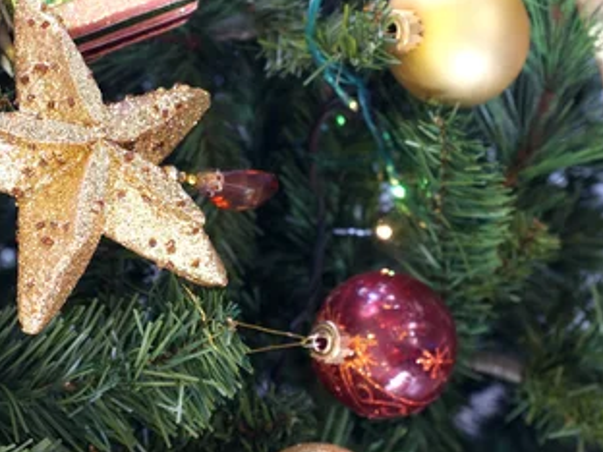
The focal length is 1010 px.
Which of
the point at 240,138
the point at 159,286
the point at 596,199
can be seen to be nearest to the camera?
the point at 159,286

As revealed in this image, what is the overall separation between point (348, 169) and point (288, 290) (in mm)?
85

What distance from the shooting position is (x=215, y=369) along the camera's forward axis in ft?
1.41

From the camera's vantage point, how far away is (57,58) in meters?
0.40

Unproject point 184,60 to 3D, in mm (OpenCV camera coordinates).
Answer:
(-65, -93, 566)

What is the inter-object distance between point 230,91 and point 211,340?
210mm

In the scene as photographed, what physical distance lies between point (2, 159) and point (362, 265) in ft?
0.96

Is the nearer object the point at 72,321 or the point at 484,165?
the point at 72,321

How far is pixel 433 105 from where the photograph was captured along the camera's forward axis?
0.53m

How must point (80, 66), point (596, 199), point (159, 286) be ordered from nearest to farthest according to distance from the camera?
point (80, 66), point (159, 286), point (596, 199)

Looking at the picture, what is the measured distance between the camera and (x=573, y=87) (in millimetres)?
565

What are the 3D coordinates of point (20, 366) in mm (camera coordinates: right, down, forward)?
(-121, 60, 443)

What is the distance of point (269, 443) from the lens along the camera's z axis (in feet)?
1.72

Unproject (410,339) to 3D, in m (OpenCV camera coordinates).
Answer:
(0.05, 0.06, 0.51)

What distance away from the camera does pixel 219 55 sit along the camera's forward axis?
591mm

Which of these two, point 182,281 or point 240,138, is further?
point 240,138

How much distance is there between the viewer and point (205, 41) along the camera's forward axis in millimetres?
571

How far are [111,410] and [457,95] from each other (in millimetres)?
230

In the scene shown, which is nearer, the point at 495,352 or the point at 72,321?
the point at 72,321

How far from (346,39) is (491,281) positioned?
17cm

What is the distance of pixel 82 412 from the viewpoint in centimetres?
45

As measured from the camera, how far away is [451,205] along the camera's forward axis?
1.77 ft
